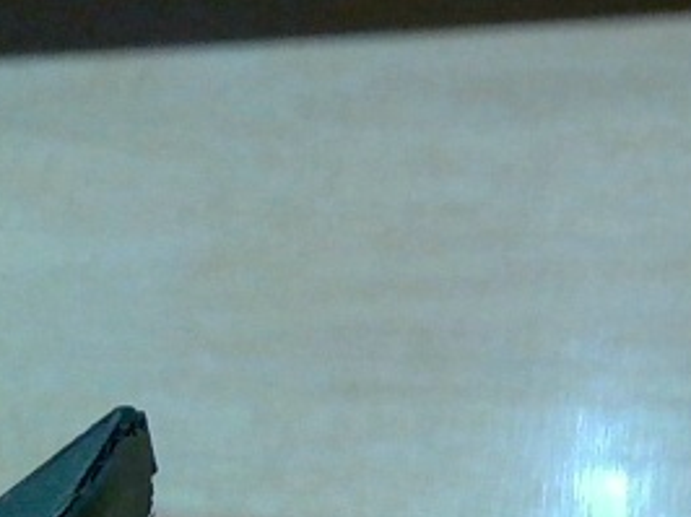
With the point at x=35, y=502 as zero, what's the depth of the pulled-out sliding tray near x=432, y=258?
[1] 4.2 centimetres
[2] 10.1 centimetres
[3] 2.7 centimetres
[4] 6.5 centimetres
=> [2] 10.1 centimetres
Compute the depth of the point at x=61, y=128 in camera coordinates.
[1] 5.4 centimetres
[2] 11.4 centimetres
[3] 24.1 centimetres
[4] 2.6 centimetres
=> [3] 24.1 centimetres
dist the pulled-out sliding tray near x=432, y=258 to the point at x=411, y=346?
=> 1.9 centimetres
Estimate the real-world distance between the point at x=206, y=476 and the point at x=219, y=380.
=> 1.8 centimetres
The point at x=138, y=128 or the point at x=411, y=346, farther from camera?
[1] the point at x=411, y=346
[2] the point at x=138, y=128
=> [2] the point at x=138, y=128
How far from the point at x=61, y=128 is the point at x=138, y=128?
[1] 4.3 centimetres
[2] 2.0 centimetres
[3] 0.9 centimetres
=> [2] 2.0 centimetres
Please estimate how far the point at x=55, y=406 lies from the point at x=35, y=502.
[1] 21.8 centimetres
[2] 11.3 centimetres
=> [2] 11.3 centimetres
